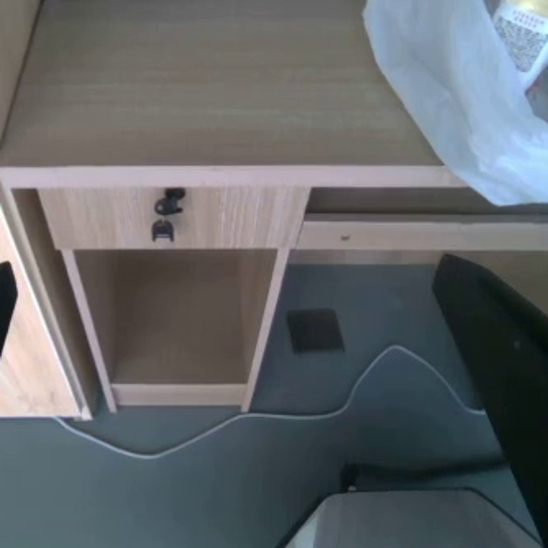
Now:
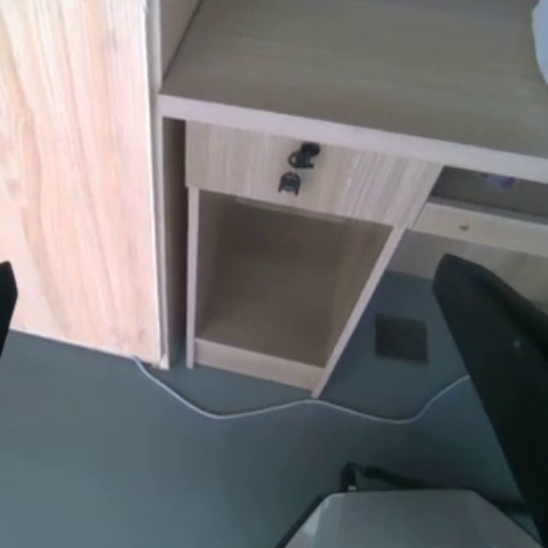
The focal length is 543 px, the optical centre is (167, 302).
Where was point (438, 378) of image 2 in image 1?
[358, 361]
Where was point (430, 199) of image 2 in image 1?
[306, 217]
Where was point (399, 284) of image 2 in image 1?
[300, 277]
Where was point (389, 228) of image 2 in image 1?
[274, 251]
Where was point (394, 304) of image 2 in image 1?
[298, 298]
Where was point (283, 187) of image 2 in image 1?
[156, 235]
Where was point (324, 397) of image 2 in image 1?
[254, 409]
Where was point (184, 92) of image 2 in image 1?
[26, 161]
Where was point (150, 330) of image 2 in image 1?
[60, 390]
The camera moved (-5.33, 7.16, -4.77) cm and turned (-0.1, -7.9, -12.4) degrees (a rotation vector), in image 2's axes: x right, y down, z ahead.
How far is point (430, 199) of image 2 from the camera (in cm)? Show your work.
In image 1: (306, 217)
Lens distortion: small
Without the rotation = (306, 217) rotated by (0.1, 7.9, 12.4) degrees = (405, 254)
Parallax in y = 254 − 199 = 55 px
Pixels from centre = 254 − 302 = -48 px
Depth = (focal length × move down − pixels from centre × move ahead) / parallax = (543 × 7.16 − (-48) × (-4.77)) / 55 = (3887.88 − 228.96) / 55 = 3658.92 / 55 = 66.5 cm
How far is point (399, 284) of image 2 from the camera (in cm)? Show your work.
In image 1: (300, 277)
Lens distortion: small
Without the rotation = (300, 277) rotated by (0.1, 7.9, 12.4) degrees = (385, 314)
Parallax in y = 314 − 284 = 30 px
Pixels from centre = 314 − 302 = 12 px
Depth = (focal length × move down − pixels from centre × move ahead) / parallax = (543 × 7.16 − 12 × (-4.77)) / 30 = (3887.88 − (-57.24)) / 30 = 3945.12 / 30 = 131.5 cm
